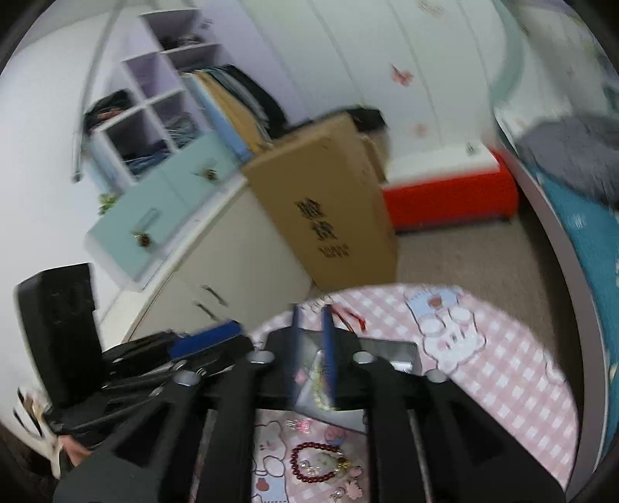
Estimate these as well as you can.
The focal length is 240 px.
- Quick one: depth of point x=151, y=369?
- Approx. 142 millimetres.
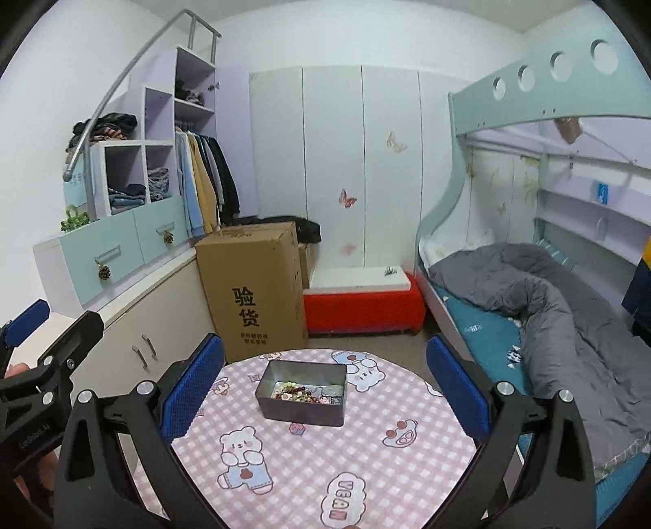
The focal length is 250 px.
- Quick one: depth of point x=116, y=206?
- Approx. 685 millimetres.
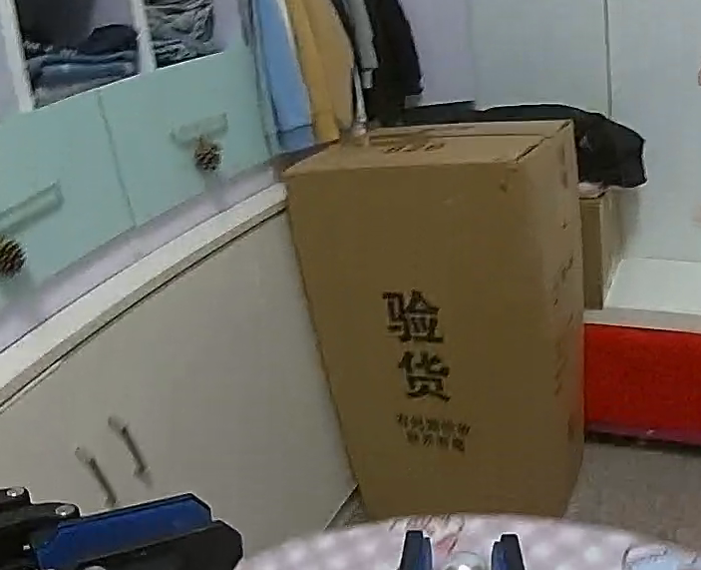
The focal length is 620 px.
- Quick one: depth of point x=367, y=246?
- Approx. 1024 millimetres.
